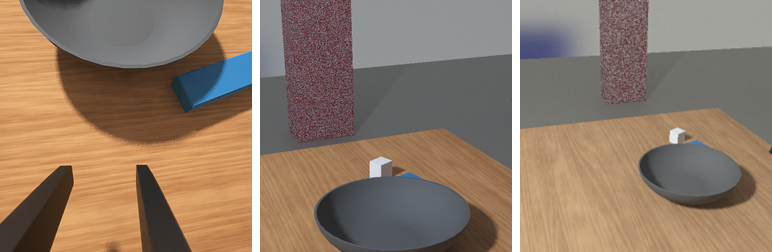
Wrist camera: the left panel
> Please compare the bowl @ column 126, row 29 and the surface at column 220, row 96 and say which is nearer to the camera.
surface at column 220, row 96
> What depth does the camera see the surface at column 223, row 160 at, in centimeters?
16.3
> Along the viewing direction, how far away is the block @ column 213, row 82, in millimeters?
162
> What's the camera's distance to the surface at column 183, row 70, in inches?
7.2
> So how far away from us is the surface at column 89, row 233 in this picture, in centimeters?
13.6
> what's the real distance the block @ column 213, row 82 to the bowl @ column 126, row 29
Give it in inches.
4.3
